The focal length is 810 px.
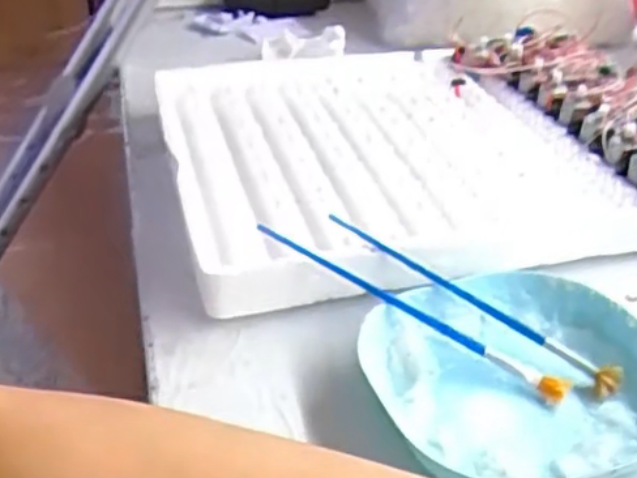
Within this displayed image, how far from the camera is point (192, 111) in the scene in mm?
614

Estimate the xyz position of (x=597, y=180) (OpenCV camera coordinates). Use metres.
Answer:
(0.175, -0.037, 0.500)

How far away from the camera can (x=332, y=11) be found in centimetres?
86.0

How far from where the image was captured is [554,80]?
58.0 centimetres

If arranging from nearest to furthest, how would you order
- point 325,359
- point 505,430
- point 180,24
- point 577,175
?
point 505,430 < point 325,359 < point 577,175 < point 180,24

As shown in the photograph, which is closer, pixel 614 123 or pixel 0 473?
pixel 0 473

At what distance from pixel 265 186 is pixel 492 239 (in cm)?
14.7

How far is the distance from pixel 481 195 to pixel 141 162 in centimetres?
24.9

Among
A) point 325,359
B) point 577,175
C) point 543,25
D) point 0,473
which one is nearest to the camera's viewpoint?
point 0,473

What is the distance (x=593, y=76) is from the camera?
0.589m

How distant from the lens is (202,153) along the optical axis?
0.554 m

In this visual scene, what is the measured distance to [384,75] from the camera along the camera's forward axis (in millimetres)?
655

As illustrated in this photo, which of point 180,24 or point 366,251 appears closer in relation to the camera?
point 366,251

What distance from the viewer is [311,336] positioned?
0.403 meters

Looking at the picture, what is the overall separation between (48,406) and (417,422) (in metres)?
0.153

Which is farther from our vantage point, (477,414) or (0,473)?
(477,414)

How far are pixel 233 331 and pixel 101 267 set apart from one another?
1520 millimetres

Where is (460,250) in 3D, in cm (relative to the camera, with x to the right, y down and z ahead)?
(7.3, 0.6, 41.5)

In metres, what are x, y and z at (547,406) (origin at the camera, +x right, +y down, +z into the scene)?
(0.102, 0.075, 0.356)

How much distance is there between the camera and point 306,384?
0.382 metres

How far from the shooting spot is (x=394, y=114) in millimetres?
579

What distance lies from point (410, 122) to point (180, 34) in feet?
1.215

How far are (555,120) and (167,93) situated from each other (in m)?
0.288
